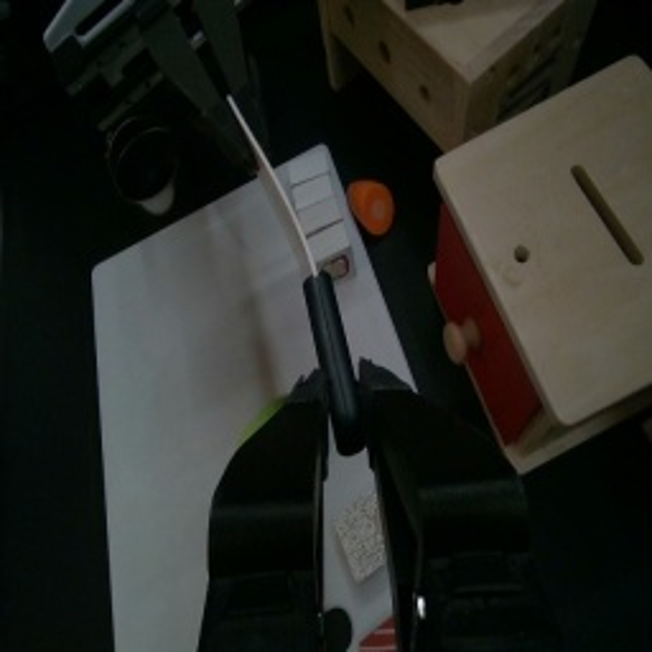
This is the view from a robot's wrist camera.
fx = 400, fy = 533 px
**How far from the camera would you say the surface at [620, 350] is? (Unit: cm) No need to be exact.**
20

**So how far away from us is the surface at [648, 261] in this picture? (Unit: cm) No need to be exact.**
22

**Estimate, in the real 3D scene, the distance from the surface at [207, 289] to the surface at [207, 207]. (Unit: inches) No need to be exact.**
3

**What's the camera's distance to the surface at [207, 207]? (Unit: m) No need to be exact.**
0.41

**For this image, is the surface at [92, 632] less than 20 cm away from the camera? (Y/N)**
N

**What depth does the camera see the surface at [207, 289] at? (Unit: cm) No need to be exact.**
38

